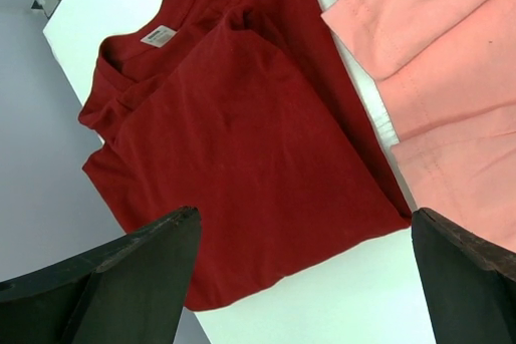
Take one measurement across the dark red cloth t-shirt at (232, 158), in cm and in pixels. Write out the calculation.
Actual span ≈ 24.8 cm
Opposite edges: (163, 1), (284, 275)
Span in pixels = sqrt((284 - 163)^2 + (275 - 1)^2) = 300 px
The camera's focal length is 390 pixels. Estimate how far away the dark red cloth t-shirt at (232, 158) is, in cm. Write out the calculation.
Depth = focal length * actual span / span in pixels = 390 * 24.8 / 300 = 32.2 cm
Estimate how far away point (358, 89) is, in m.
0.27
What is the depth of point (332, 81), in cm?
27.2
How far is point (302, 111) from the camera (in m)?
0.27
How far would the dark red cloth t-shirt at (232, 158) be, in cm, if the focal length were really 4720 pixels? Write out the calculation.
Depth = focal length * actual span / span in pixels = 4720 * 24.8 / 300 = 390.2 cm
